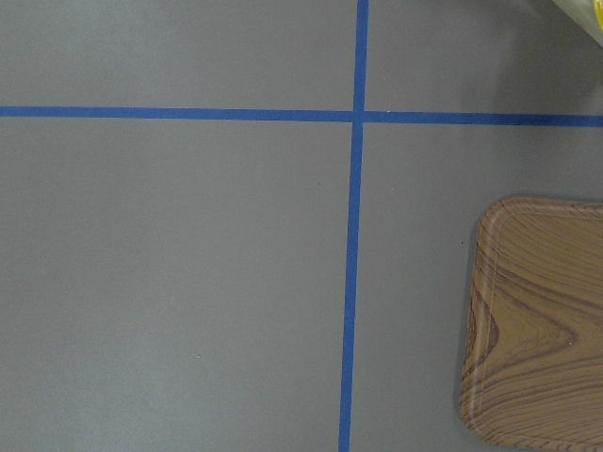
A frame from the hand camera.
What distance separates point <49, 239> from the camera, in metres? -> approx. 0.431m
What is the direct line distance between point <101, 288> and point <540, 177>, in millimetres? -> approx. 419mm
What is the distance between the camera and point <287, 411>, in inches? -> approx. 16.3in
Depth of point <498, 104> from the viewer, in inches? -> approx. 15.0in
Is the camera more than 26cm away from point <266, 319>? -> yes
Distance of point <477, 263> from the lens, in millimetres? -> approx. 380mm
